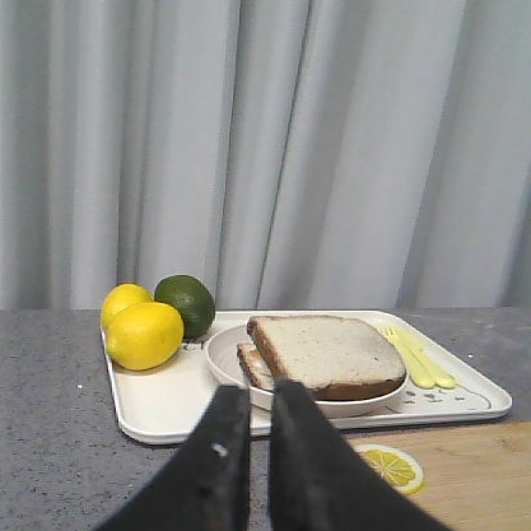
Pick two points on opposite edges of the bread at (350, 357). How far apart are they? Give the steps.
Actual span ~ 13.8 cm
Opposite edges: (261, 357), (400, 357)
Span in pixels = 400 - 261 = 139 px
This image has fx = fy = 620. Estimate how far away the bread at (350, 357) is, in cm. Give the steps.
Depth = focal length * actual span / span in pixels = 620 * 13.8 / 139 = 61.6 cm
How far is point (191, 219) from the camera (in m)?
0.77
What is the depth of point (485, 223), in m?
0.94
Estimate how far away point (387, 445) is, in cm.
49.7
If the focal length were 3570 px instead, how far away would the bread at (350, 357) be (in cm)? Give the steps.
Depth = focal length * actual span / span in pixels = 3570 * 13.8 / 139 = 354.4 cm
